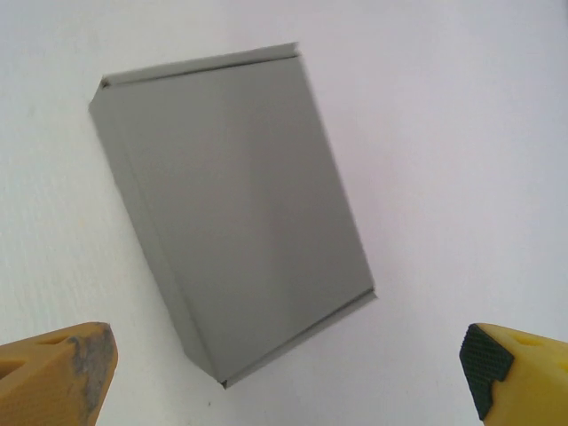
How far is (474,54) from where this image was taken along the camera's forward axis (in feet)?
1.10

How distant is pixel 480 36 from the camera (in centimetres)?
34.1

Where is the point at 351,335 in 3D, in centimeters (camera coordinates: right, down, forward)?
(4.7, 8.7, 24.7)

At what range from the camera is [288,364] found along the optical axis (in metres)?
0.22

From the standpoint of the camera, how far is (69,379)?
7.7cm

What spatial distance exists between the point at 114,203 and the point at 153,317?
65 millimetres

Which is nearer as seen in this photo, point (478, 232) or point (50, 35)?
point (50, 35)

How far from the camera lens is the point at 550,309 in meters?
0.37

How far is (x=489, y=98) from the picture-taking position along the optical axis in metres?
0.34

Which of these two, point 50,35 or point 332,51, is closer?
point 50,35

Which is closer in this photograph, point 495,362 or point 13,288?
point 495,362

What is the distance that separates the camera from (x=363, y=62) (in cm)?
26.8

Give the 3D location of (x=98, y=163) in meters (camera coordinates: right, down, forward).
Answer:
(-0.098, -0.026, 0.180)

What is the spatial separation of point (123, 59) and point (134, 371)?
6.63 inches

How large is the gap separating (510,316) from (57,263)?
0.38m

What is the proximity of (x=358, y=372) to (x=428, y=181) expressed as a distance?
164mm

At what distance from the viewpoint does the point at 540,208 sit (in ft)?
1.22

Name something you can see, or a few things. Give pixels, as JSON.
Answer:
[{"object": "paper box", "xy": [235, 213]}]
